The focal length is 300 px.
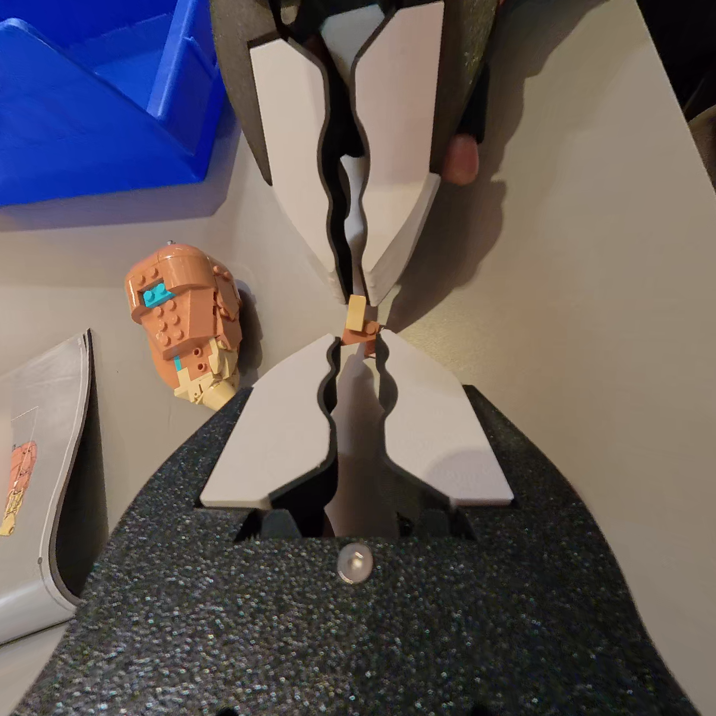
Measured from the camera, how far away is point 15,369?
0.236 meters

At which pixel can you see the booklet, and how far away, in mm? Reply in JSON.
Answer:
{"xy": [42, 483], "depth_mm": 177}

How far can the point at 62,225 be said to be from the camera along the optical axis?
10.18 inches

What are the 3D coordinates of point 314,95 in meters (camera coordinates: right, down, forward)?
(-0.015, -0.089, 0.102)

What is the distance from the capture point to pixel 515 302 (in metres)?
0.146

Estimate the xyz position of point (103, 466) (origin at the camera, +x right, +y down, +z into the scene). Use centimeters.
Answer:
(-16.3, 7.0, 19.3)

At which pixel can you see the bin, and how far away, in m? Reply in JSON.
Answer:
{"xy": [96, 108], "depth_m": 0.161}

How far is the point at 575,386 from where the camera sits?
13.2cm

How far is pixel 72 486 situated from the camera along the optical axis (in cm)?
19.6

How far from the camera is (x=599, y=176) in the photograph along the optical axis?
0.482 feet

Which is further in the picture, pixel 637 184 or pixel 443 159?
pixel 637 184

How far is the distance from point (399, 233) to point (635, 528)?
5.74 inches

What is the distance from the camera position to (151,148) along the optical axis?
0.619ft

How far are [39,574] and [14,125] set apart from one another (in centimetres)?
25.4

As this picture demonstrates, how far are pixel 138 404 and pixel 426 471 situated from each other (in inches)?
8.02

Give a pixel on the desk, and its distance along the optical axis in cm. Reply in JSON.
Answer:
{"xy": [542, 349], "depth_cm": 13.9}

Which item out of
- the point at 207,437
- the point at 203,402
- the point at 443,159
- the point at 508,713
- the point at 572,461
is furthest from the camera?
the point at 203,402

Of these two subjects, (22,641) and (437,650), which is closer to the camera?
(437,650)

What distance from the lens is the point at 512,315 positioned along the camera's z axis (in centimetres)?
14.5

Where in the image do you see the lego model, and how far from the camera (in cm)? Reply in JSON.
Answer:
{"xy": [186, 324], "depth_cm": 14.5}
